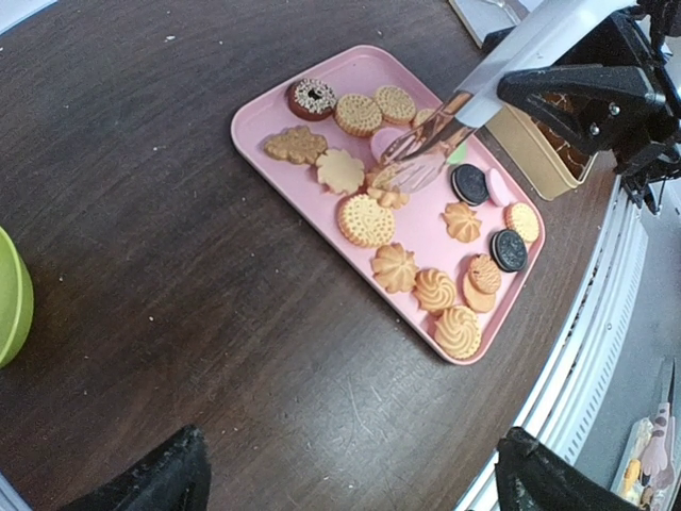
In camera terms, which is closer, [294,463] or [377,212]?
[294,463]

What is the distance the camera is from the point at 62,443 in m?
0.180

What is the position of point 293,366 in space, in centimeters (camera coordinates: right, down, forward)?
(-4.2, 7.4, 25.8)

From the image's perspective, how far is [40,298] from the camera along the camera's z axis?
0.200 metres

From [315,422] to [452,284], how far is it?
16.5cm

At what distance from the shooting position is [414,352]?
29.5cm

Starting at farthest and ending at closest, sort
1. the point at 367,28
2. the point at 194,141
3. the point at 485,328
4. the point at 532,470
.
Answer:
the point at 367,28, the point at 485,328, the point at 194,141, the point at 532,470

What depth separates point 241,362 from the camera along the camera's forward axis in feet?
0.805

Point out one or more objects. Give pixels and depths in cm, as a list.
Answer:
- pink tray (266, 112): 29.9 cm

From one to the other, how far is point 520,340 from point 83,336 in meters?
0.395

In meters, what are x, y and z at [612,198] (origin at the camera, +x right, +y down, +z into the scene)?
(0.450, -0.117, 0.495)

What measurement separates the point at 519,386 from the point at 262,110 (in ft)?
1.207

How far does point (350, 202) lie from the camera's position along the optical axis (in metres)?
0.292

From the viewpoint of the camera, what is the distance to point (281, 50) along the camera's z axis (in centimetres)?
32.8

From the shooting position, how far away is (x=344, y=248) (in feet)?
0.940

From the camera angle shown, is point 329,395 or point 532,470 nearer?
point 532,470

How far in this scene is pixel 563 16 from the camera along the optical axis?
0.430ft

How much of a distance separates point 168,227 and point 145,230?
0.062ft
